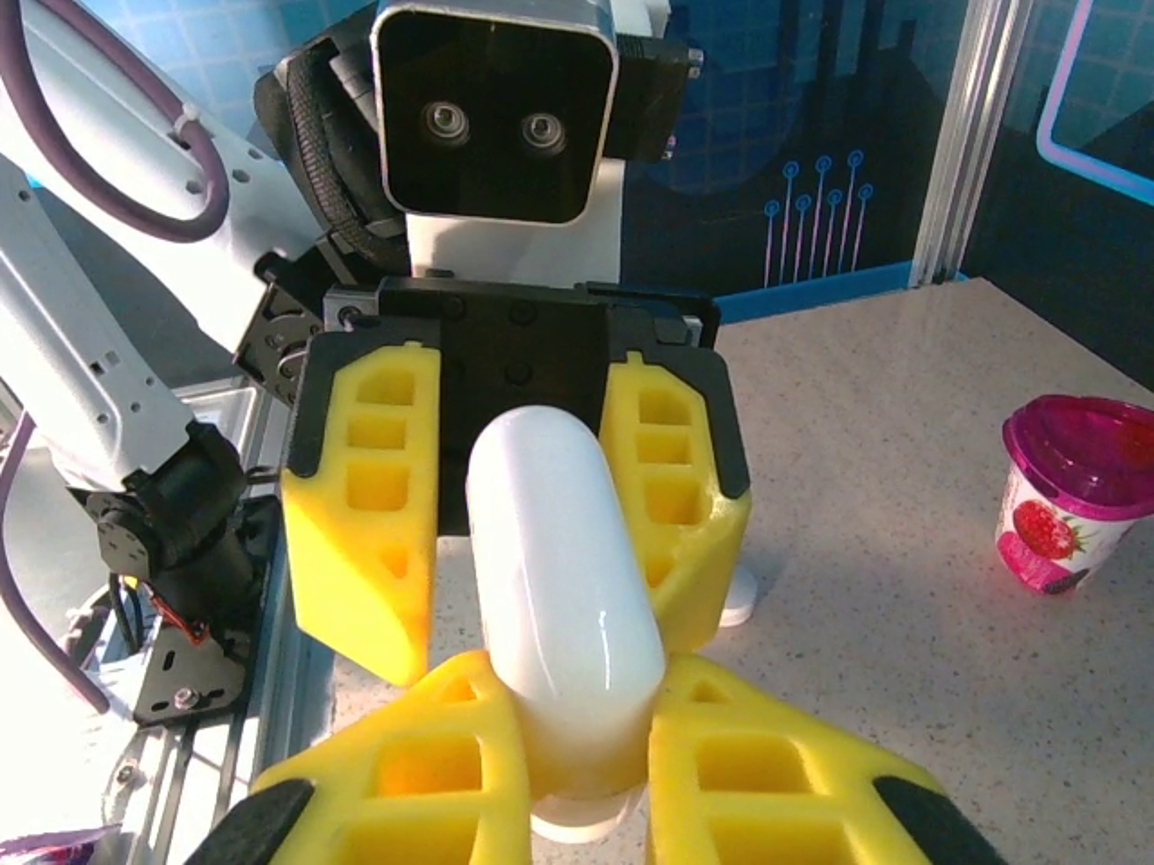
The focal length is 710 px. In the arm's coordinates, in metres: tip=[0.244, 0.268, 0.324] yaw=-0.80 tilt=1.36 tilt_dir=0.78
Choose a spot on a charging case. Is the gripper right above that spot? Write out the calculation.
Charging case: at (550, 541)
Going straight down, the gripper lands at: (590, 701)
Error right in the picture: about -0.004 m
Error up in the picture: about 0.012 m
Picture right, in the arm's axes = (cos(yaw), sin(yaw)) = (cos(-0.80), sin(-0.80)) = (0.697, -0.717)
Picture up, in the arm's axes = (-sin(yaw), cos(yaw)) = (0.717, 0.697)
Move = error right * picture right + error up * picture up = -0.004 * (0.697, -0.717) + 0.012 * (0.717, 0.697) = (0.006, 0.011) m
Goal = tip + move = (0.244, 0.268) + (0.006, 0.011) = (0.250, 0.279) m
Distance to move = sqrt(0.006^2 + 0.011^2) = 0.013 m
Lined up (within 0.02 m)? 0.013 < 0.02, so yes
